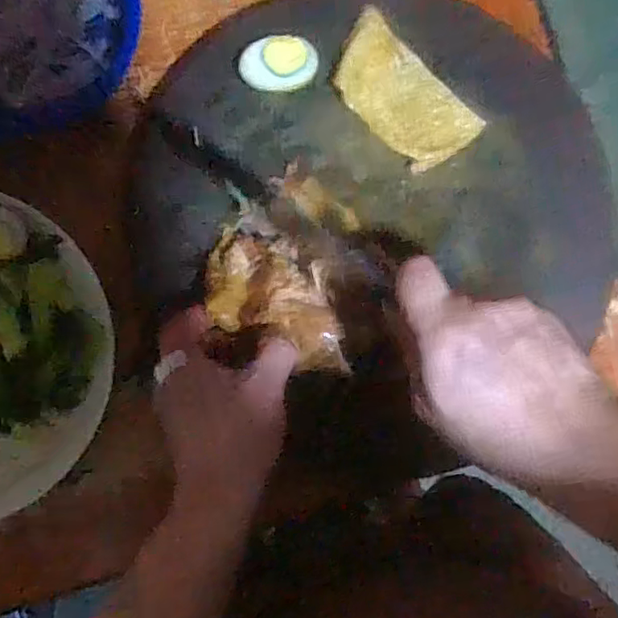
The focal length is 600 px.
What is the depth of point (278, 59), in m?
0.426
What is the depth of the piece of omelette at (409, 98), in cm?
44.7
